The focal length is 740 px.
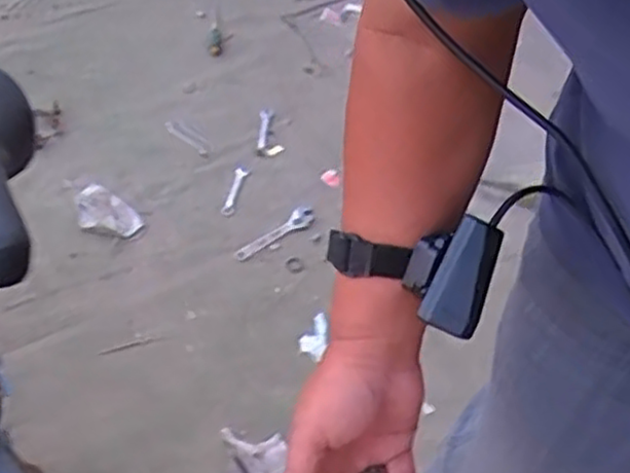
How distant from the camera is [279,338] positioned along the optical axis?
1.305m

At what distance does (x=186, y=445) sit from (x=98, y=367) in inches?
8.24

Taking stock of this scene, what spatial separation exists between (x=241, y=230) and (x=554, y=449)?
928 millimetres

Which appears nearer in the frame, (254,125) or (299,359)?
(299,359)

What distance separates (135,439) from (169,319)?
22.2 centimetres

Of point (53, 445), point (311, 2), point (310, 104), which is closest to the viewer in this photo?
point (53, 445)

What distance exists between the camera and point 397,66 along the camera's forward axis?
0.422m

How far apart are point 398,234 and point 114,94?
4.252 ft

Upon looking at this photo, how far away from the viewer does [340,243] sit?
0.472m

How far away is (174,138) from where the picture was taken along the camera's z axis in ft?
5.033

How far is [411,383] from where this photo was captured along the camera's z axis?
0.493m

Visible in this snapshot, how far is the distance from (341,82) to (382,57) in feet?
4.261

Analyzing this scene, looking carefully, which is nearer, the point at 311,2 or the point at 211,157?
the point at 211,157

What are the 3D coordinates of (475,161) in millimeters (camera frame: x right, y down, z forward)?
(97, -45, 456)

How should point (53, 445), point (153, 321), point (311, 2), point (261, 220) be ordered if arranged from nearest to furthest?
1. point (53, 445)
2. point (153, 321)
3. point (261, 220)
4. point (311, 2)

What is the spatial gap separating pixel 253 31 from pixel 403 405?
141.9 centimetres

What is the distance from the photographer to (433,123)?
0.434 meters

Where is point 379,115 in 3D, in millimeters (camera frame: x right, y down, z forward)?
(38, -70, 435)

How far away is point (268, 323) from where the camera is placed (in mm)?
1320

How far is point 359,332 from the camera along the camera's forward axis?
1.525 ft

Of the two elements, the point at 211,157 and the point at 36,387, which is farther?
the point at 211,157

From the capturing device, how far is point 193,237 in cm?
141.9

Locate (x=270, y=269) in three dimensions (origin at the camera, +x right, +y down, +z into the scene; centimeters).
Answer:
(-8.2, 6.2, 138.5)
